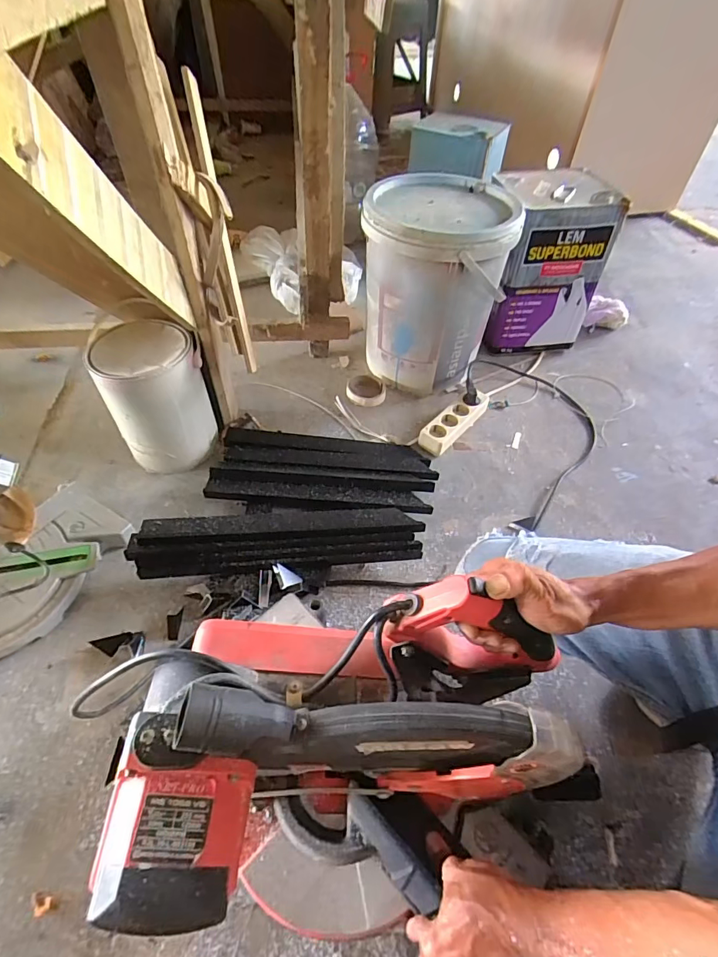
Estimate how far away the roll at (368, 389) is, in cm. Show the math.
Edge pixels: (345, 391), (386, 391)
Real span ≈ 9.7 cm
Span in the image = 386 - 345 = 41 px
Focal length ≈ 460 px
Depth = focal length * real span / span in the image = 460 * 9.7 / 41 = 108.8 cm
